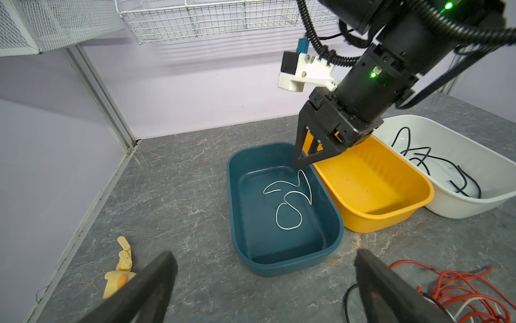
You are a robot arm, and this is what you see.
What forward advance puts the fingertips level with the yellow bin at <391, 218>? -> Around 14.9 centimeters forward.
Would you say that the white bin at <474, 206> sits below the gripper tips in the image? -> No.
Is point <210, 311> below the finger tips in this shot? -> Yes.
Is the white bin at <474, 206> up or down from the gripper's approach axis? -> Move down.
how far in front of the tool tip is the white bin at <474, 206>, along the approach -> Estimated 15.7 centimeters.
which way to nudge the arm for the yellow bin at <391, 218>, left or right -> Should be right.
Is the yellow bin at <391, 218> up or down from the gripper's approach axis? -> Move the gripper down.
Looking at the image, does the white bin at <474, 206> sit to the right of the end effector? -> yes
